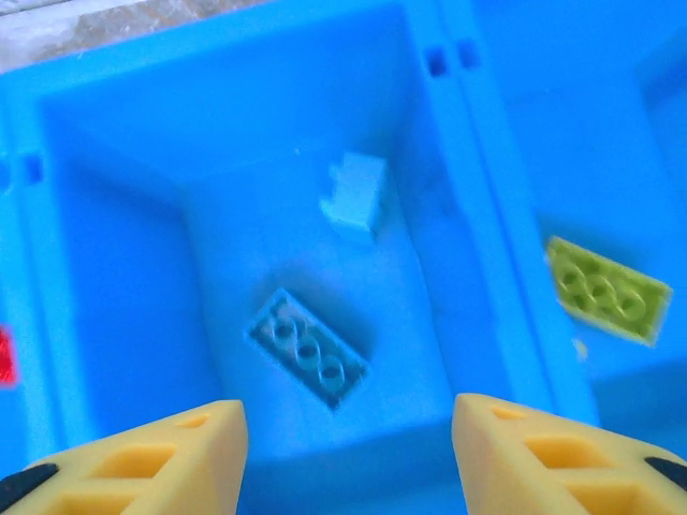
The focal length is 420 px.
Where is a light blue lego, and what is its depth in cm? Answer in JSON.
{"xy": [351, 211], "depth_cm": 18.2}
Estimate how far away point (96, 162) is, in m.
0.167
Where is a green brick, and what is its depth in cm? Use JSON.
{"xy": [602, 292], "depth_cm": 22.1}
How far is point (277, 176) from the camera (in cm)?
24.6
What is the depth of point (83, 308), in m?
0.140
